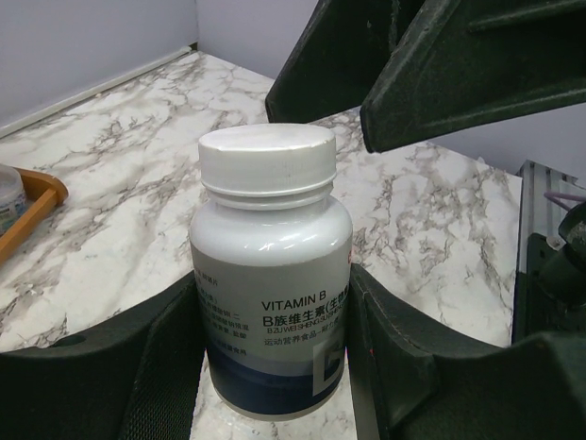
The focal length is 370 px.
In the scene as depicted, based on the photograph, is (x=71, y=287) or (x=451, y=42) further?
(x=71, y=287)

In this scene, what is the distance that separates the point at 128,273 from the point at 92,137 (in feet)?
0.865

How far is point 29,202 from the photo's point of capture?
0.430 m

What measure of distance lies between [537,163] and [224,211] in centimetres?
75.8

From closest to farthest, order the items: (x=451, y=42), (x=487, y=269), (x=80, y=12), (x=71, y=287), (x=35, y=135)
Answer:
(x=451, y=42)
(x=71, y=287)
(x=487, y=269)
(x=35, y=135)
(x=80, y=12)

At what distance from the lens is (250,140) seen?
0.096m

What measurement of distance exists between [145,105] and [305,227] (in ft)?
2.045

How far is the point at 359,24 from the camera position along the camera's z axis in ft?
0.484

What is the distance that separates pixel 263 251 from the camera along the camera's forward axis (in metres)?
0.094

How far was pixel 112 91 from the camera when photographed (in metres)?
0.648

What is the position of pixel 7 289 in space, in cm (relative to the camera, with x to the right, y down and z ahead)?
(-28.2, 6.8, 36.2)

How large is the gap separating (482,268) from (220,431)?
0.380 metres

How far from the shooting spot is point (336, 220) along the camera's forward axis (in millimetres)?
105

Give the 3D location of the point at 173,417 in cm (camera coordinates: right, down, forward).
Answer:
(-3.1, 5.2, 9.5)

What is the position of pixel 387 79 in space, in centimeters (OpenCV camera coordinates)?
(2.2, -3.2, 8.5)

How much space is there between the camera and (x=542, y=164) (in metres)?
0.678

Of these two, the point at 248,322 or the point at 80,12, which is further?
the point at 80,12

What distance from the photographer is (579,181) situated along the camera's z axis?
0.663m

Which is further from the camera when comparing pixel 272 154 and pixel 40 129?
pixel 40 129

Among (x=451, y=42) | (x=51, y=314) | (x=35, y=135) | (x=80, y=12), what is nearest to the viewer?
(x=451, y=42)

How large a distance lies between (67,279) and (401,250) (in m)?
0.392

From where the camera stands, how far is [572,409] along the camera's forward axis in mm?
32

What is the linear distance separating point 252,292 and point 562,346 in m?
0.074
